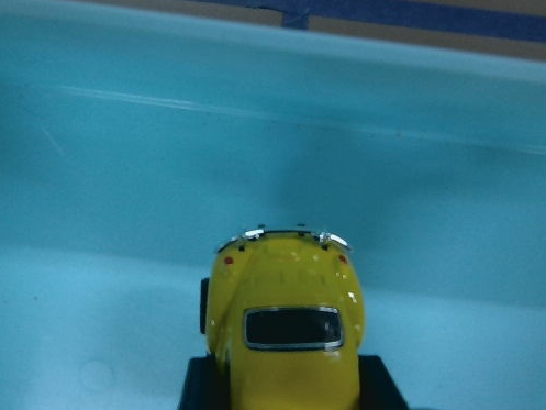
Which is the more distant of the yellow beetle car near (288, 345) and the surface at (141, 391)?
surface at (141, 391)
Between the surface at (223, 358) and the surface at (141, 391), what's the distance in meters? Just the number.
0.083
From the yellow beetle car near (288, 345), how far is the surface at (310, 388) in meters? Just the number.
0.012
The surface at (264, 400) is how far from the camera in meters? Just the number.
0.132
